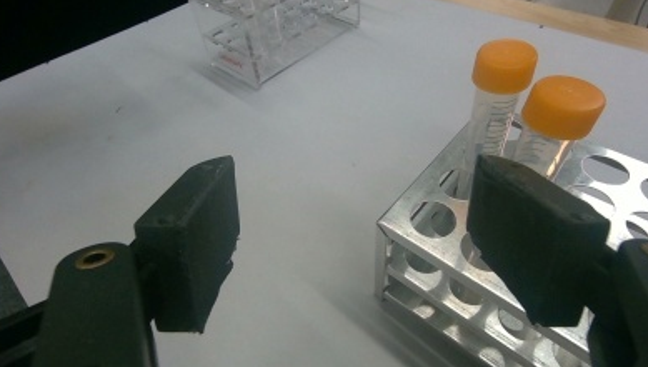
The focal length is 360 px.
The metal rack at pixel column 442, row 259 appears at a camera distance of 13.9 cm.
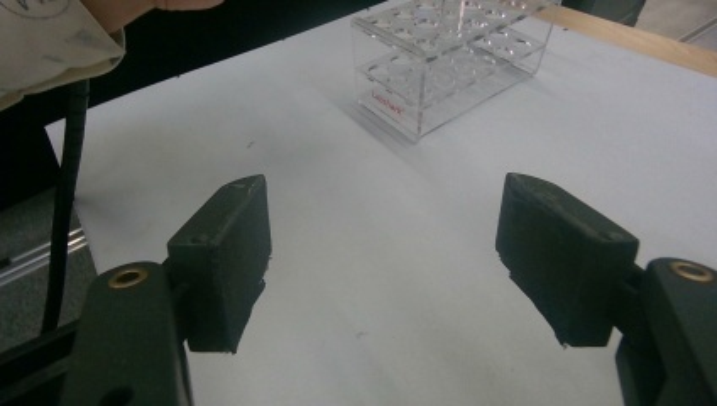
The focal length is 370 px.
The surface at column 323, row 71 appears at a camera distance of 36.8 cm.
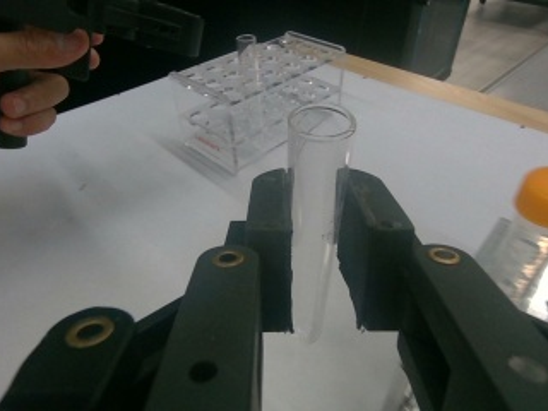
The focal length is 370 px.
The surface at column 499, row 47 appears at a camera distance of 247.9 cm.
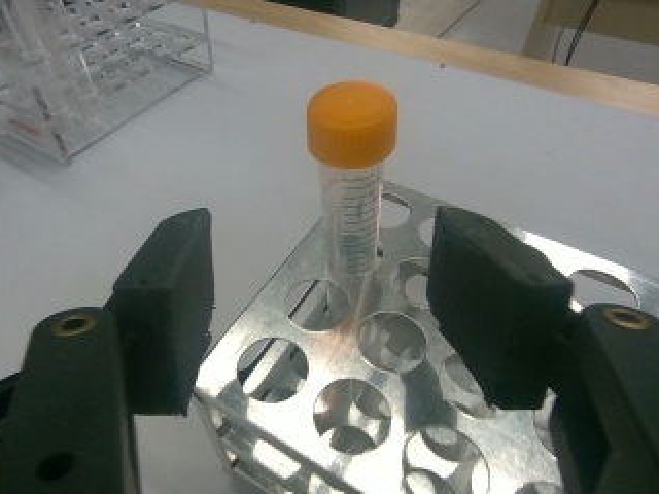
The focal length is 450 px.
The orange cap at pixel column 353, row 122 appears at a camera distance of 9.9 cm.
